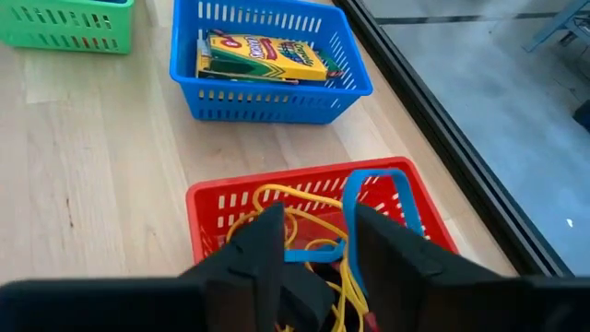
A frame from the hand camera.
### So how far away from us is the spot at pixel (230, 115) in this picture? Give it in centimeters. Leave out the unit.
24.8

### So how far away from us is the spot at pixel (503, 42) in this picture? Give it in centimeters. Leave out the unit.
235.2

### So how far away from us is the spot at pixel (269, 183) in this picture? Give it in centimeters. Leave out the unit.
17.9

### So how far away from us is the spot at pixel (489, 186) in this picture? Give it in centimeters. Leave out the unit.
28.1

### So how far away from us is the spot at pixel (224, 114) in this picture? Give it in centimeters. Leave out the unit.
24.6

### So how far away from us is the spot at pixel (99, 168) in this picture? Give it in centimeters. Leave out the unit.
21.0

